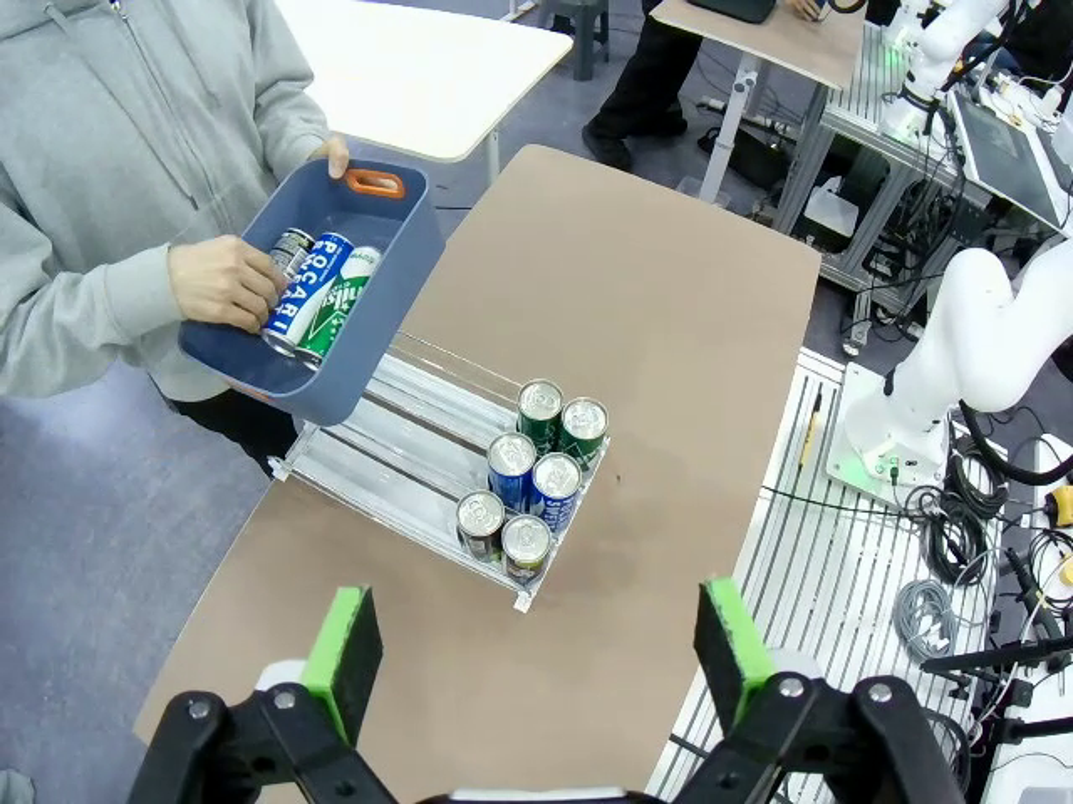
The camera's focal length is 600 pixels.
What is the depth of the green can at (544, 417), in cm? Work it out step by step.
True size ≈ 4.6 cm
Opposite edges: (518, 417), (560, 417)
Apparent size = 560 − 518 = 42 px
Distance from the camera = focal length × true size ÷ apparent size = 600 × 4.6 ÷ 42 = 65.7 cm
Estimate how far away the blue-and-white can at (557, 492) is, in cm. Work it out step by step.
True size ≈ 4.5 cm
Opposite edges: (533, 490), (576, 495)
Apparent size = √((576 − 533)² + (495 − 490)²) = 43 px
Distance from the camera = focal length × true size ÷ apparent size = 600 × 4.5 ÷ 43 = 62.8 cm
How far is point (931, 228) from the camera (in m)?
2.102
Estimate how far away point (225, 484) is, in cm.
167.3
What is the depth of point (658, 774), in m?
0.701
